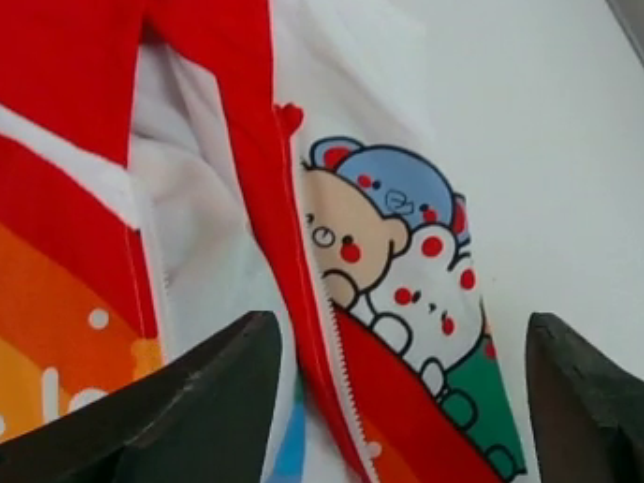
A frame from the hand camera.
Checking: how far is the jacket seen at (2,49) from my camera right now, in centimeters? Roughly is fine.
35
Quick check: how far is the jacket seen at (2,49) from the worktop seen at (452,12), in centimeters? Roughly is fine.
34
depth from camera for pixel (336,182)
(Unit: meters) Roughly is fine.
0.42
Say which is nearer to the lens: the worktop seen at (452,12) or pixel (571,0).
worktop seen at (452,12)
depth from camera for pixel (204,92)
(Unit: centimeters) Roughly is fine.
40
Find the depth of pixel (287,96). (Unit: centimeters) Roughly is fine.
43
